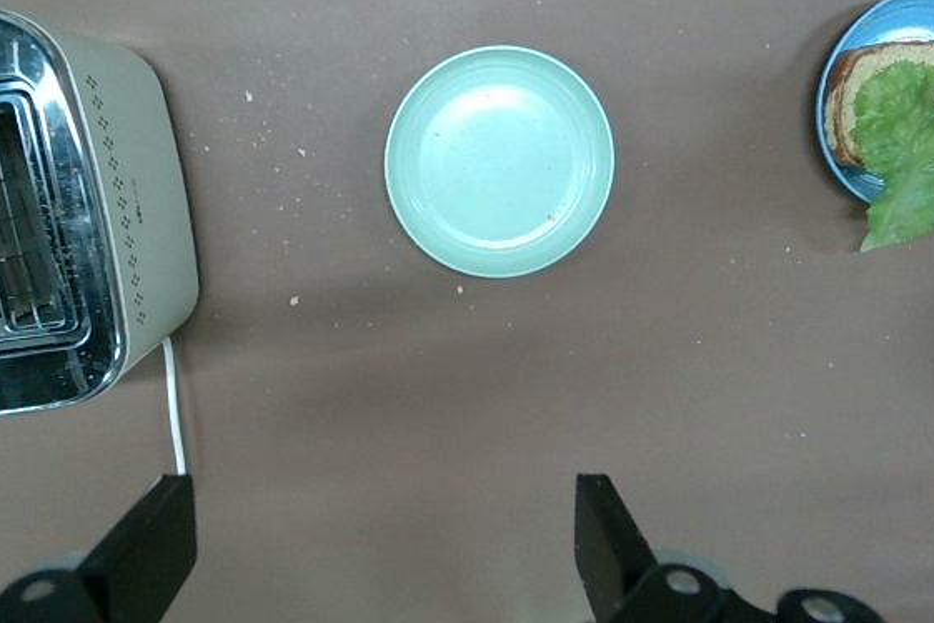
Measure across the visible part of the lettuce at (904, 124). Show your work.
True size ≈ 15.6 cm
Edges: (904, 62), (904, 240)
Apparent size = 240 − 62 = 178 px
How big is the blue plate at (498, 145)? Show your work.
True size ≈ 19.8 cm
Edges: (499, 47), (499, 277)
Apparent size = 277 − 47 = 230 px
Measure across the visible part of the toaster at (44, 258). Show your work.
True size ≈ 23.6 cm
Edges: (44, 27), (44, 408)
Apparent size = 408 − 27 = 381 px
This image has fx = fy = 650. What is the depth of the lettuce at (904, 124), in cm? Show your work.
Depth = focal length × true size / apparent size = 650 × 15.6 / 178 = 57.0 cm
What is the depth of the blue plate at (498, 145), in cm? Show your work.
Depth = focal length × true size / apparent size = 650 × 19.8 / 230 = 56.0 cm
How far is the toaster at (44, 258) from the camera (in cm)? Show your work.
Depth = focal length × true size / apparent size = 650 × 23.6 / 381 = 40.3 cm
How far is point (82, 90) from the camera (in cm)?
39.3
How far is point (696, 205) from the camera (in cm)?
59.4
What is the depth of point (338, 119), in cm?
56.3
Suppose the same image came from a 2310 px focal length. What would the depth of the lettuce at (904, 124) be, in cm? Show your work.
Depth = focal length × true size / apparent size = 2310 × 15.6 / 178 = 202.4 cm
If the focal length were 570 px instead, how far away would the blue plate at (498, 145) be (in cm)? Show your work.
Depth = focal length × true size / apparent size = 570 × 19.8 / 230 = 49.1 cm
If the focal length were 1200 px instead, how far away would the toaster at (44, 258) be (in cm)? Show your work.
Depth = focal length × true size / apparent size = 1200 × 23.6 / 381 = 74.3 cm
